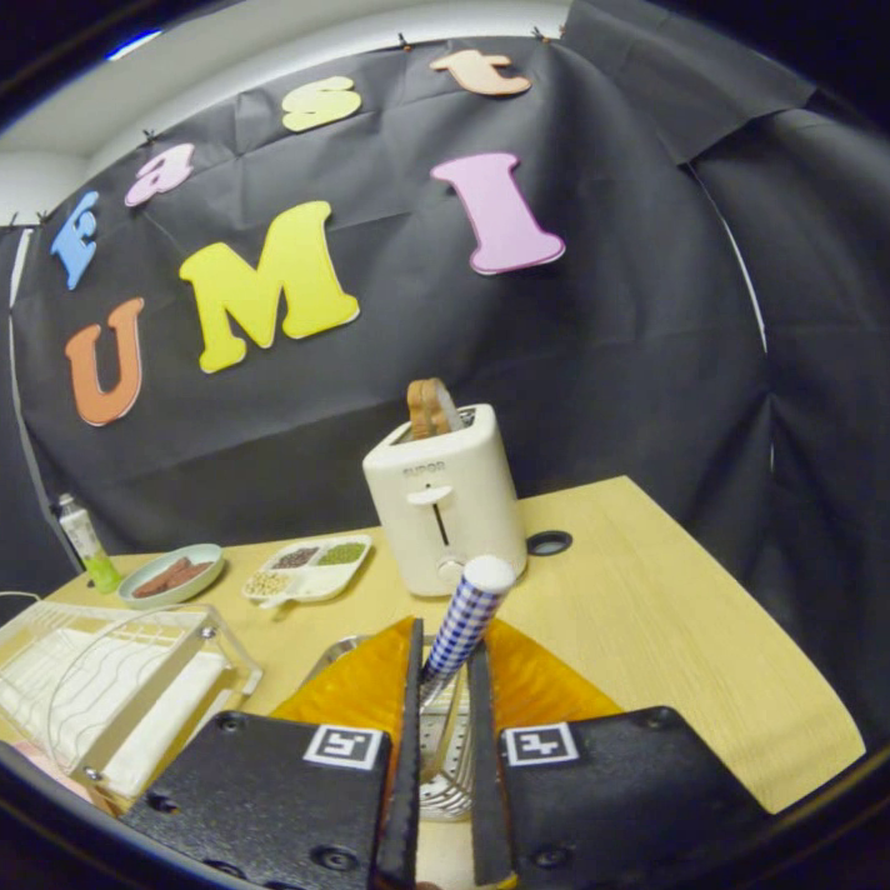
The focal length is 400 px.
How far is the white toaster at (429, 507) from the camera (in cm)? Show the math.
True size: about 12.4 cm
Edges: (380, 521), (512, 485)
Apparent size = sqrt((512 - 380)^2 + (521 - 485)^2) = 137 px
Distance = focal length * true size / apparent size = 400 * 12.4 / 137 = 36.2 cm
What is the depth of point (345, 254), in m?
0.585
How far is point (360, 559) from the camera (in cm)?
48.6
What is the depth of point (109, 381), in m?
0.643
